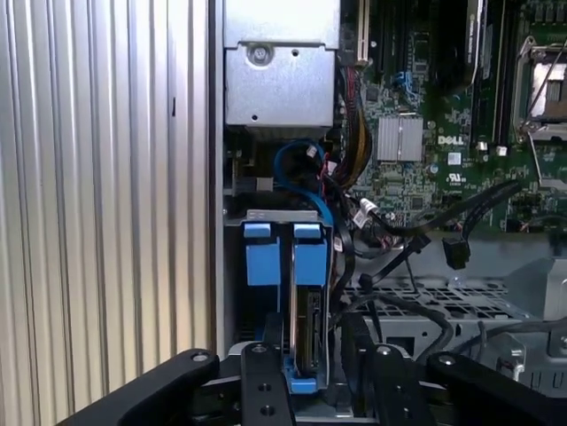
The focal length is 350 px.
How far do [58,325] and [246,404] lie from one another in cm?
38.7

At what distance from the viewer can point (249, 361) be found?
0.343 ft

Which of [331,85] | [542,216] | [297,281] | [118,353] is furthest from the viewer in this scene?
[118,353]

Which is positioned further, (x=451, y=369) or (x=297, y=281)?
(x=297, y=281)

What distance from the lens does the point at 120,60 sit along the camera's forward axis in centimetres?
35.3

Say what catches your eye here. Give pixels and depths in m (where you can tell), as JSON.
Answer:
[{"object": "black plug", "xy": [456, 253], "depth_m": 0.171}, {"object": "blue cable", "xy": [280, 172]}, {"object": "disk", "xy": [310, 329], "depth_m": 0.232}]

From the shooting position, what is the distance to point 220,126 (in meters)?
0.20

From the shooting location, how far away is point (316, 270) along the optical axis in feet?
0.73

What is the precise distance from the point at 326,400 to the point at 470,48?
28.4cm

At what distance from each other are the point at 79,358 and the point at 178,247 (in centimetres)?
16.9

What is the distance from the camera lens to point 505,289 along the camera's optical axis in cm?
36.7

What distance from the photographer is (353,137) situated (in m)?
0.27

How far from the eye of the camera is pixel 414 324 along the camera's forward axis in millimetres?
288

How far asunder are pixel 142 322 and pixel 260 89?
298 millimetres

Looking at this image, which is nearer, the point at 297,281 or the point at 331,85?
the point at 331,85

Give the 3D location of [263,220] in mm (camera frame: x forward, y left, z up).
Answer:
(219, 13, -2)

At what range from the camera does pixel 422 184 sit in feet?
1.16

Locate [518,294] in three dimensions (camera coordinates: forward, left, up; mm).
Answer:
(318, -215, -71)
